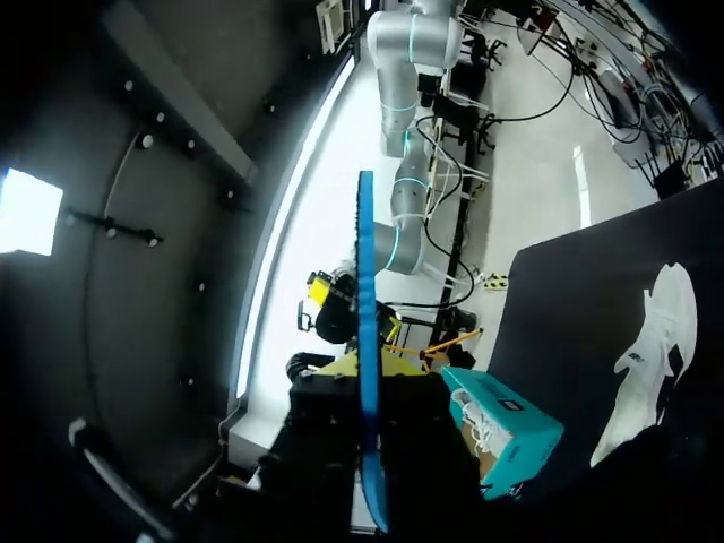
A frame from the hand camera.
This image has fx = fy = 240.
Which is closer to where the photo was taken from, the point at x=223, y=201 or the point at x=380, y=405?
Answer: point at x=380, y=405
What is the true 3D distance from the point at x=223, y=201 to the point at x=482, y=171? Report lengths in feet. Just the number.
Answer: 11.9
Determine whether the point at x=520, y=436 or the point at x=275, y=95 is closer to the camera.
Answer: point at x=520, y=436
depth from camera for the point at x=482, y=171
Report lengths in feet. Just the number.
Answer: 9.3
